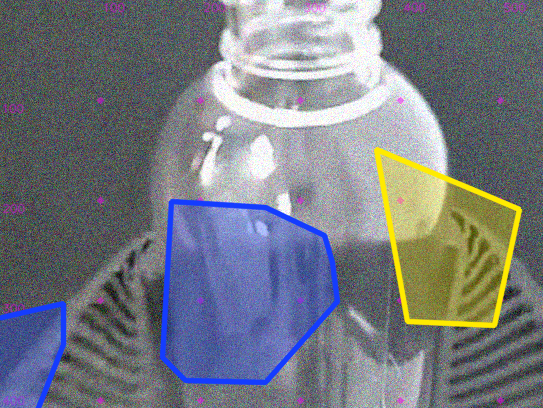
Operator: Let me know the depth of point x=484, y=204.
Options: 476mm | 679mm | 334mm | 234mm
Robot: 234mm
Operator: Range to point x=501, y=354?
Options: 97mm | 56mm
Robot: 97mm
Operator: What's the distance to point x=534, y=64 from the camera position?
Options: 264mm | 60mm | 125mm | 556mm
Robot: 264mm
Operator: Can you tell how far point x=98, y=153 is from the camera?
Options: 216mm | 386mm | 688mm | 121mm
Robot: 216mm
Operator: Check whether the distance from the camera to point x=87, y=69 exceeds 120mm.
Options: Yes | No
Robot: Yes
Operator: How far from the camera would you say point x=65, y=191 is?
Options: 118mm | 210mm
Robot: 210mm
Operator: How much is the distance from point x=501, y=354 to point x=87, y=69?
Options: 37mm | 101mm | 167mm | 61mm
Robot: 167mm
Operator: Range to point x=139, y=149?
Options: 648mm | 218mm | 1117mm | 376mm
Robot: 218mm
